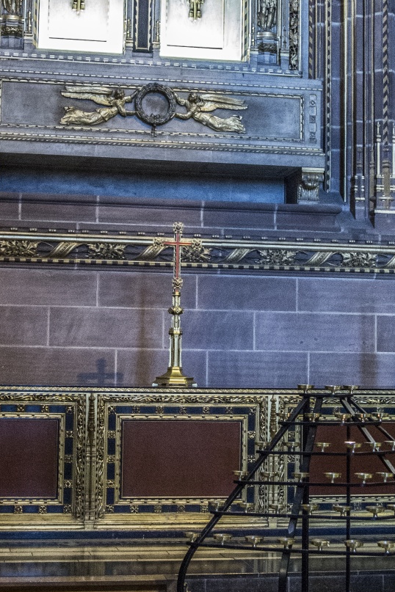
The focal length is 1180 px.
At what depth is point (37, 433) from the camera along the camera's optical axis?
7.36 meters

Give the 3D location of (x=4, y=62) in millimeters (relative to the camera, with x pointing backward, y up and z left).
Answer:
(-9312, 1852, 1529)

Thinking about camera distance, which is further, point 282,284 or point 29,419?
point 282,284

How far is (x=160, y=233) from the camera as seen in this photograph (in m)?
9.19

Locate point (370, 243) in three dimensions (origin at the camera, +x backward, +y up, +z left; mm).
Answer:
(-9386, 415, -1371)

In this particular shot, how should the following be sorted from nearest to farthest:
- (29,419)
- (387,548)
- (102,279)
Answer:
(387,548) → (29,419) → (102,279)

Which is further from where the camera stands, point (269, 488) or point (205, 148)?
point (205, 148)

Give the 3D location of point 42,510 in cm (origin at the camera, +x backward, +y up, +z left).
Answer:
(-735, -133, 96)

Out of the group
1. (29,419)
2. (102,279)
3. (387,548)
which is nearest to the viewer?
(387,548)

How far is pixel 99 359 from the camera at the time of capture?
29.7 ft

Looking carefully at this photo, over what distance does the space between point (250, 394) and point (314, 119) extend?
312 cm

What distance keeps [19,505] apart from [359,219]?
4019mm

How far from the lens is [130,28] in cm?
992

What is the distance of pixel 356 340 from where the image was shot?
9451 mm

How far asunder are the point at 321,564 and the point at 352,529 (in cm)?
105

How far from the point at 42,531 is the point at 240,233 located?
123 inches

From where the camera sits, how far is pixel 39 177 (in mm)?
9627

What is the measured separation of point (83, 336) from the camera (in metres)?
9.05

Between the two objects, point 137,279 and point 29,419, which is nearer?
point 29,419

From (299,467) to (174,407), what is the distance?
2.88ft

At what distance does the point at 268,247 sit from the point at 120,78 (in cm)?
184

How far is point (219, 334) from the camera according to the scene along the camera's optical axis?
30.3ft

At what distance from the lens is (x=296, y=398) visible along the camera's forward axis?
7685mm
